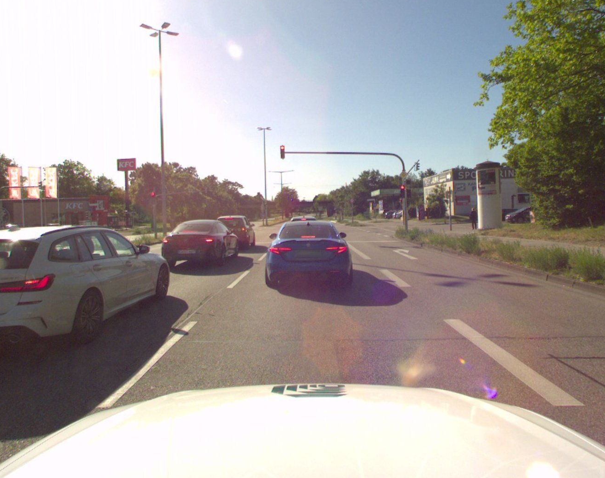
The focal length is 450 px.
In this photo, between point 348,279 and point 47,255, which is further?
point 348,279

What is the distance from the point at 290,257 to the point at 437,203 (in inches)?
2088

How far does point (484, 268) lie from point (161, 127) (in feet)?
79.6

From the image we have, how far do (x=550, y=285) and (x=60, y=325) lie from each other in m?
9.02

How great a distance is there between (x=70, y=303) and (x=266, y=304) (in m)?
3.37

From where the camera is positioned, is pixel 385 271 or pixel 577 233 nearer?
pixel 385 271

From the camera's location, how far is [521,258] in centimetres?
1250

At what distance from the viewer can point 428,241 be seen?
21.6 m

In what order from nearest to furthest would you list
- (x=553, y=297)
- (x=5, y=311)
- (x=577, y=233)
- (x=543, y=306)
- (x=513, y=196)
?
(x=5, y=311), (x=543, y=306), (x=553, y=297), (x=577, y=233), (x=513, y=196)

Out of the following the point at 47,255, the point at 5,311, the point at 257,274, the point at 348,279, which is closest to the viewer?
the point at 5,311

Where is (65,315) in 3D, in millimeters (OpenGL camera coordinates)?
(-2682, -850, -5117)

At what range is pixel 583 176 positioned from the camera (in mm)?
17377

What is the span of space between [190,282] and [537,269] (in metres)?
8.34

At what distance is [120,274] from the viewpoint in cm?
653

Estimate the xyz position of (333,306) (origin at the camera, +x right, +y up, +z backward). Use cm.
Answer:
(50, -110, -759)

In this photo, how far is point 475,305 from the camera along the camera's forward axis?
24.7ft

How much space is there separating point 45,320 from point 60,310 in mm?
230

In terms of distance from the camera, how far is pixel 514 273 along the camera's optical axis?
11354 millimetres

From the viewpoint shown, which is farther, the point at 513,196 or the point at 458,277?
the point at 513,196

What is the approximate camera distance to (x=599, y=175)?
57.3 feet

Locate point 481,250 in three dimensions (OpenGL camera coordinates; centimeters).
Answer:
(619, -37, -1553)

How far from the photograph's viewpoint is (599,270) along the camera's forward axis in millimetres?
8837

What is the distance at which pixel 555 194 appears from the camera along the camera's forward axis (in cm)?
1915
